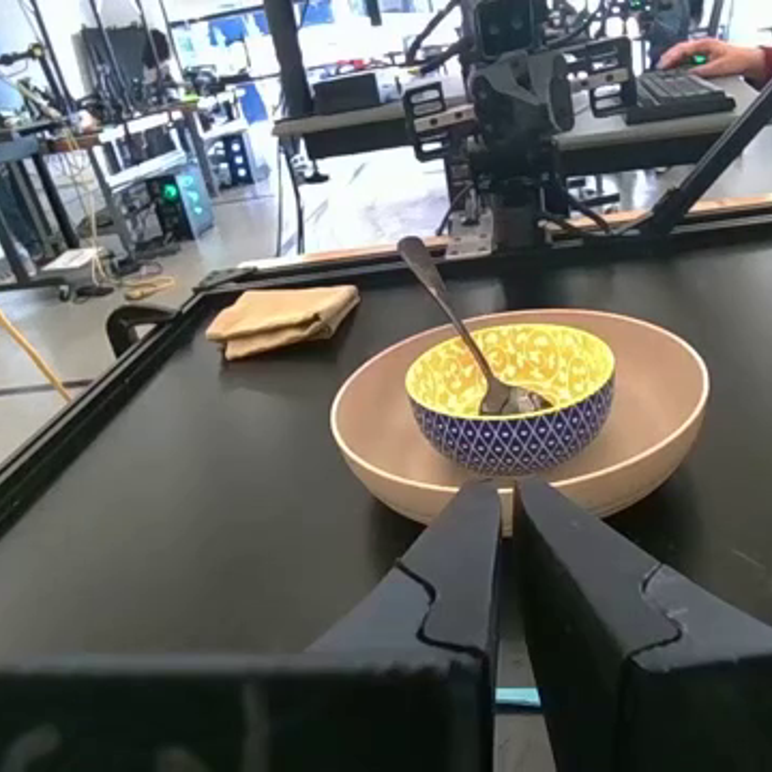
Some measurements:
Question: The small bowl at (547,357): how far in front of the fingers, along the direction the hand points? Round it. Reply in plain English.
Answer: Ignoring sideways offset, the small bowl at (547,357) is ahead of the fingertips along the approach axis by 13 inches.

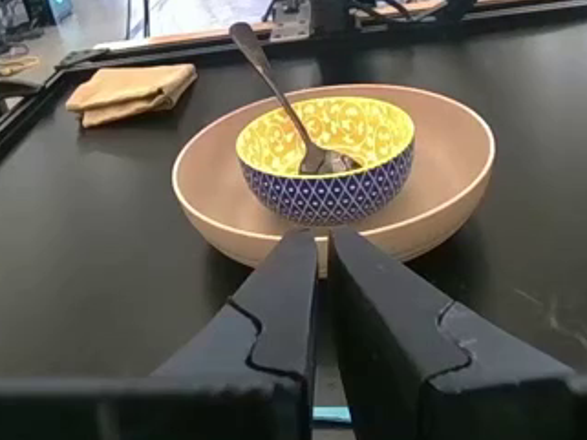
Question: The silver utensil: how far in front of the fingers, along the direction the hand points? Round it. Reply in plain English.
Answer: Ignoring sideways offset, the silver utensil is ahead of the fingertips along the approach axis by 12 inches.

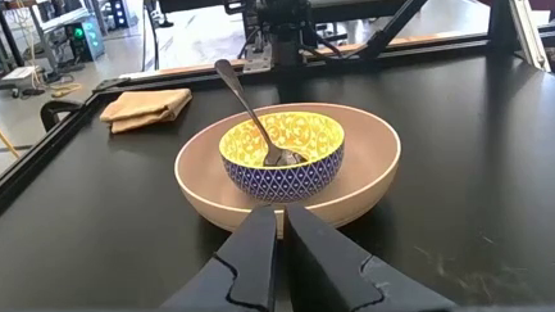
Question: The small bowl at (304,131): how far in front of the fingers, along the direction the hand points? Round it. Reply in plain English.
Answer: Ignoring sideways offset, the small bowl at (304,131) is ahead of the fingertips along the approach axis by 13 inches.

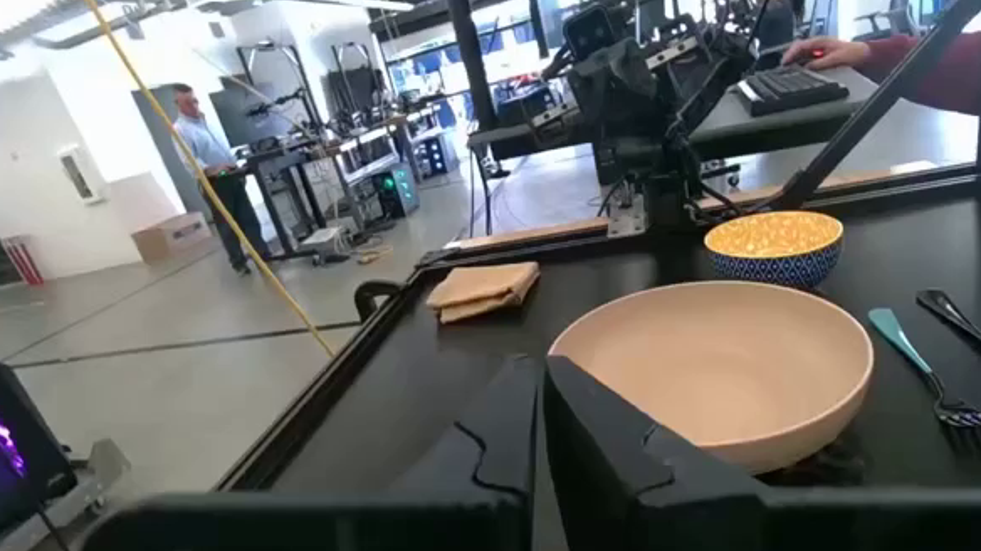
Question: The small bowl at (798,257): how far in front of the fingers, along the direction the hand points? Round it. Reply in plain English.
Answer: Ignoring sideways offset, the small bowl at (798,257) is ahead of the fingertips along the approach axis by 14 inches.

